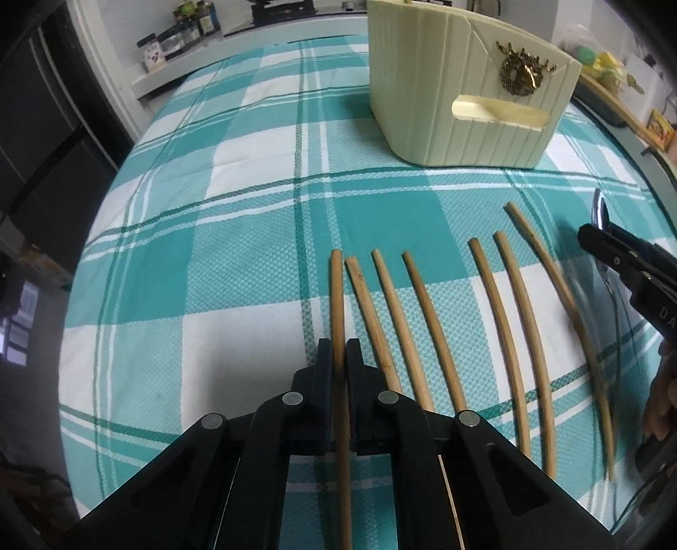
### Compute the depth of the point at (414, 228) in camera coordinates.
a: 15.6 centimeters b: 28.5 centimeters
a

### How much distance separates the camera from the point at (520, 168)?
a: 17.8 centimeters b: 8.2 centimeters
a

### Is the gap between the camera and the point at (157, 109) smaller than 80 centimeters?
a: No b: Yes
b

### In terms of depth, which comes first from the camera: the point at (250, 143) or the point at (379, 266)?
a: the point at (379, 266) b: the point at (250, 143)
a

